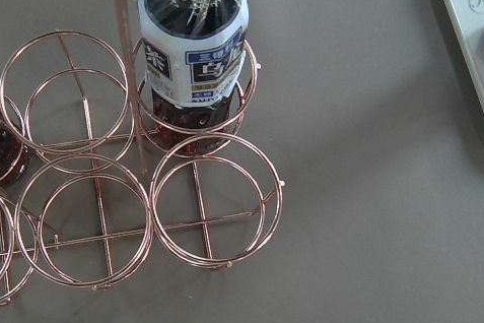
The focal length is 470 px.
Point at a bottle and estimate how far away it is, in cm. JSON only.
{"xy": [193, 13], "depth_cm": 24.7}
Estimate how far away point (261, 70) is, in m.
0.444
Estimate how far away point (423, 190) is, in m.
0.434
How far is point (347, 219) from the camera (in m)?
0.426
